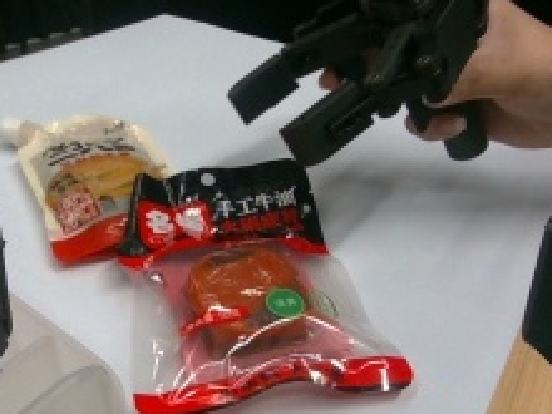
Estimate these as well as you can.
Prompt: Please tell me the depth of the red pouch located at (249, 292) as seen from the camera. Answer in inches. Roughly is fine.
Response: 10 inches

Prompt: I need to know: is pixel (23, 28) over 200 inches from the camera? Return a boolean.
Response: false

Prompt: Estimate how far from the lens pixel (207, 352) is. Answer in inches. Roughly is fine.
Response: 9 inches

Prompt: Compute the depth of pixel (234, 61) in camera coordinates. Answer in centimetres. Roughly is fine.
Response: 57 centimetres

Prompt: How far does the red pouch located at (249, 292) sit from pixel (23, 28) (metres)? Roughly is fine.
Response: 2.54 metres

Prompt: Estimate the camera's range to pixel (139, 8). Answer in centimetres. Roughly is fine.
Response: 156 centimetres

